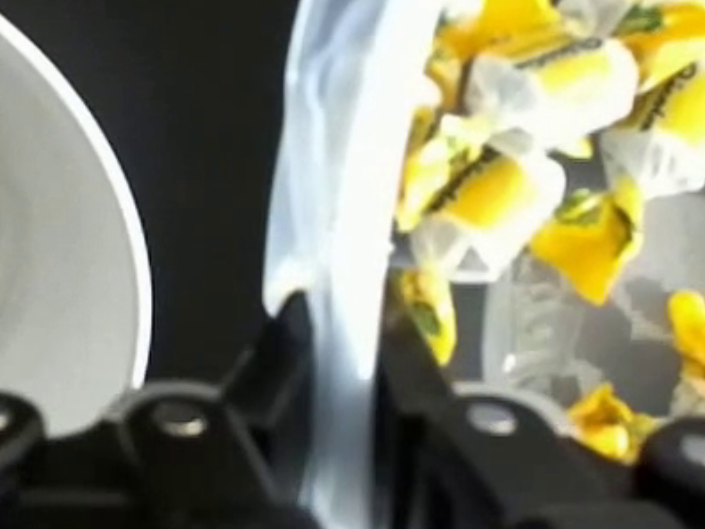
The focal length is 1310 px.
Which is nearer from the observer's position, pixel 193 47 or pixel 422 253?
pixel 422 253

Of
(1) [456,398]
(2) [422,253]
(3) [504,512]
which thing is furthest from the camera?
(2) [422,253]

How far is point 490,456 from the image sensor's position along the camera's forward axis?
0.414ft

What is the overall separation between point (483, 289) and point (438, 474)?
0.078 m

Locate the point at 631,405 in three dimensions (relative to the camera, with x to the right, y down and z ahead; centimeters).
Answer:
(4.1, 2.2, 21.2)

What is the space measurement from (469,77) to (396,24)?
33 millimetres

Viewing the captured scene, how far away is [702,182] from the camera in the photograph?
0.218 meters

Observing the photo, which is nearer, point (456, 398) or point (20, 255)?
point (456, 398)

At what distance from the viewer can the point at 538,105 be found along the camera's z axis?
19.3cm

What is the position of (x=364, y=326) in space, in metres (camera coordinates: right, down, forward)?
(0.001, 0.007, 0.154)

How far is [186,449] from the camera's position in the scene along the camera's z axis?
0.397 feet

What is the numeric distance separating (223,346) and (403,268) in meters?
0.174

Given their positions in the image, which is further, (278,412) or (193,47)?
(193,47)

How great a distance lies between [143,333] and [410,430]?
0.147 m

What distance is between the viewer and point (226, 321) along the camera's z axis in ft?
1.189

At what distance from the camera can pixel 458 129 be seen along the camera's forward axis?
0.646 ft

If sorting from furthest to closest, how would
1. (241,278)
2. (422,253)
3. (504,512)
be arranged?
(241,278) → (422,253) → (504,512)

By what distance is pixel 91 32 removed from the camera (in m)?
0.332

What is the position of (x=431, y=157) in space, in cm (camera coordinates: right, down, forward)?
(1.1, -1.6, 19.6)

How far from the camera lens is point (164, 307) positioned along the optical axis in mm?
357

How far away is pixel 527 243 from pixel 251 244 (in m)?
0.162

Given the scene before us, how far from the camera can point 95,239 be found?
0.287 m

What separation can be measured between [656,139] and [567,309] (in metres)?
0.028
